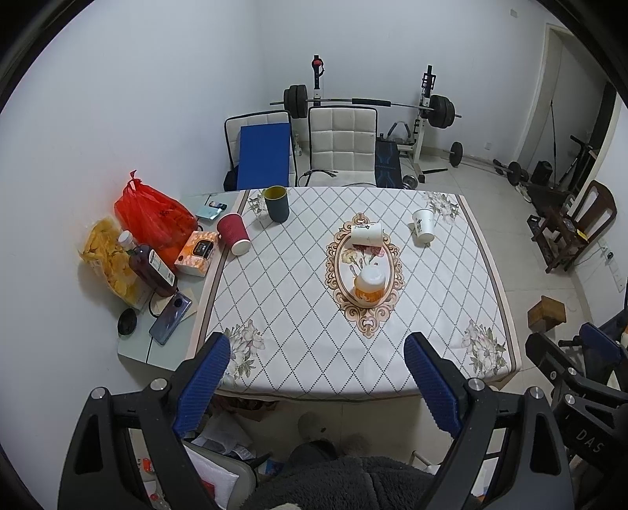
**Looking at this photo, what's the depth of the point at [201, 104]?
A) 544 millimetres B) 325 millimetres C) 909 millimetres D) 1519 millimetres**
C) 909 millimetres

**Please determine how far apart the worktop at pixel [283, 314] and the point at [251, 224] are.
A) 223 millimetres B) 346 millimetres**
B) 346 millimetres

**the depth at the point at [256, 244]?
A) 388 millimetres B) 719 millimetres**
B) 719 millimetres

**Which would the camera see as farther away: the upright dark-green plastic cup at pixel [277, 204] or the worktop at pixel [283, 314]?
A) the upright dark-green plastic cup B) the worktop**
A) the upright dark-green plastic cup

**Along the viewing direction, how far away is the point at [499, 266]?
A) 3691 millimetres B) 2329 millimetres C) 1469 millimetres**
C) 1469 millimetres

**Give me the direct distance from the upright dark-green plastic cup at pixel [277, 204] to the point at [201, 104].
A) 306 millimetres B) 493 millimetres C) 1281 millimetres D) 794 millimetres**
D) 794 millimetres

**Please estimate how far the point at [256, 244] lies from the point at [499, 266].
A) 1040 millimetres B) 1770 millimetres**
B) 1770 millimetres

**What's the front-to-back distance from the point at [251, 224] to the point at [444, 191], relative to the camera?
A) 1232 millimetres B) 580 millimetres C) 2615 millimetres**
A) 1232 millimetres

